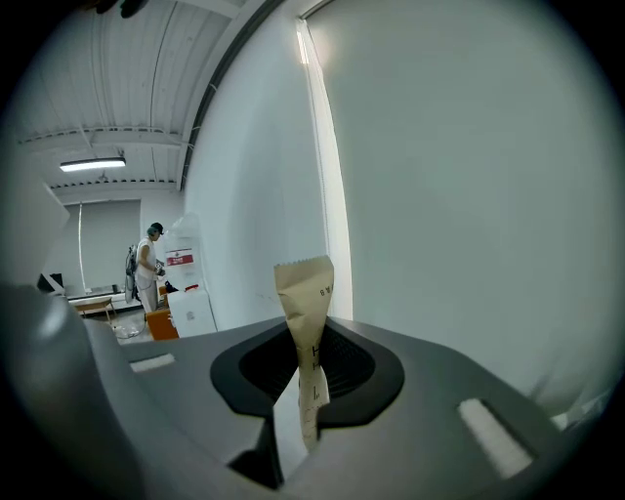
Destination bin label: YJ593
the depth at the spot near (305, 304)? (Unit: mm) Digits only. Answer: 81
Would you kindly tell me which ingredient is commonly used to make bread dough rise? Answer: Yeast.
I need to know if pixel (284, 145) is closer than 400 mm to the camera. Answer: yep
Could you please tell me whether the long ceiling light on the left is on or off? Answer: It is on.
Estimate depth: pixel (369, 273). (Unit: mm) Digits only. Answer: 317
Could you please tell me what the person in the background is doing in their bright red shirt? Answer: The shirt is white, not red; they're standing.
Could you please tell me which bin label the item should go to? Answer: The item should go to the bin labelled YJ593.
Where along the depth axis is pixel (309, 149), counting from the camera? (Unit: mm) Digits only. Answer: 315
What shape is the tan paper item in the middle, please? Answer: It is long and narrow, with a wider, flattened top end.
